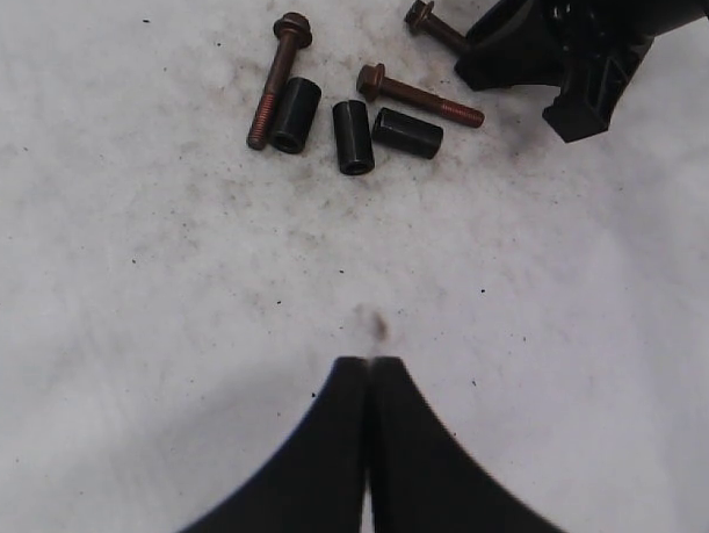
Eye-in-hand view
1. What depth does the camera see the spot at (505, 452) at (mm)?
272mm.
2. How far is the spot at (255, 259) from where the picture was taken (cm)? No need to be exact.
26cm.
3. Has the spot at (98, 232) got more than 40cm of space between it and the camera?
No.
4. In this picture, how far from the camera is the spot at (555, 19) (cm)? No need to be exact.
26cm.
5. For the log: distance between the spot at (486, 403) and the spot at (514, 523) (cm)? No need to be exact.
22cm.
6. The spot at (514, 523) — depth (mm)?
65mm.
